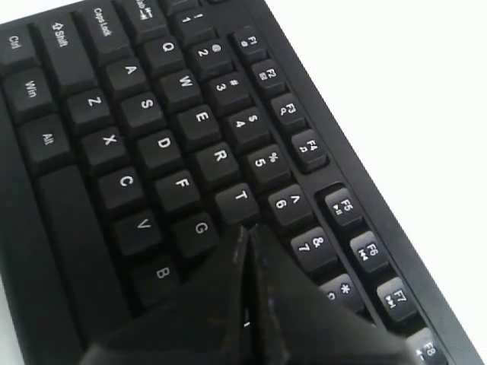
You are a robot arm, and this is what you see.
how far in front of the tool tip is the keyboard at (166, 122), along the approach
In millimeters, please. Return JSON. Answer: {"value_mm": 54}
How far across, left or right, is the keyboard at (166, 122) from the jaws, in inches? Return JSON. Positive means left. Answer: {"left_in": 1.3}
